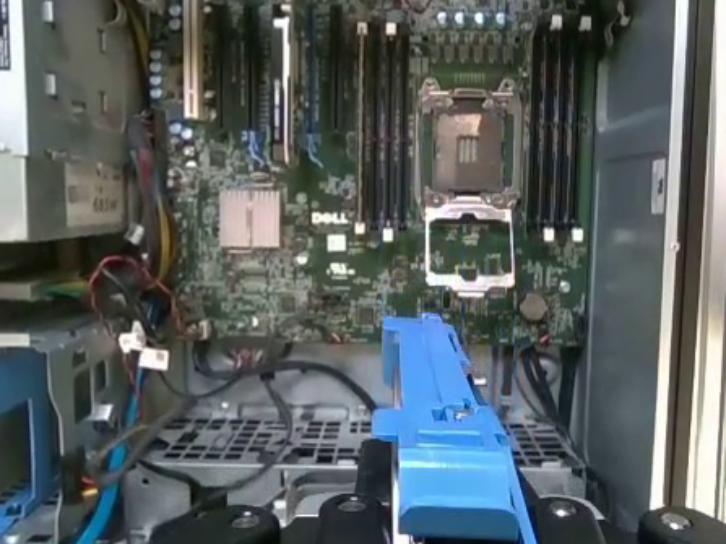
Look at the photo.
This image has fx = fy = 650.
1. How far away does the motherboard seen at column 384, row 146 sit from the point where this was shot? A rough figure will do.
Maybe 0.47 m.
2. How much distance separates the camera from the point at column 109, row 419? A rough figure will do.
0.42 m, roughly.
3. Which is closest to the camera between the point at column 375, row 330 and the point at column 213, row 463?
The point at column 213, row 463 is closer to the camera.
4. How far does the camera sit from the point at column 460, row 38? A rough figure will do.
I'd say 0.46 m.
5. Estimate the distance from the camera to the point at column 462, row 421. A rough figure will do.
0.14 m from the camera.
